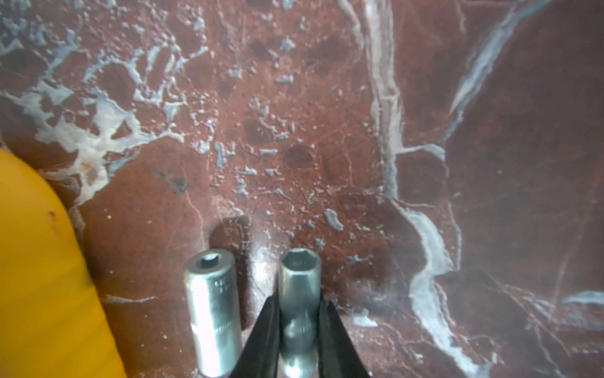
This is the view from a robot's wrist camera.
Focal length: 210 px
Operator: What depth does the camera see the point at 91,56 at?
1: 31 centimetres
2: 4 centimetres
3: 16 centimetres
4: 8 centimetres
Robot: 4
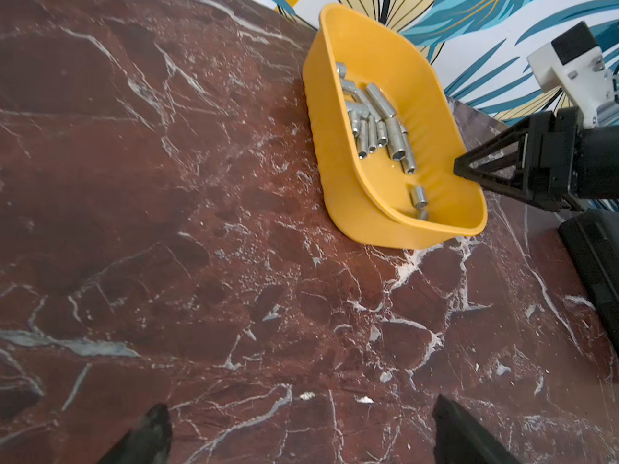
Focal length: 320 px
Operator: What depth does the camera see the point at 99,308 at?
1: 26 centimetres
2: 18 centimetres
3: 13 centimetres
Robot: 2
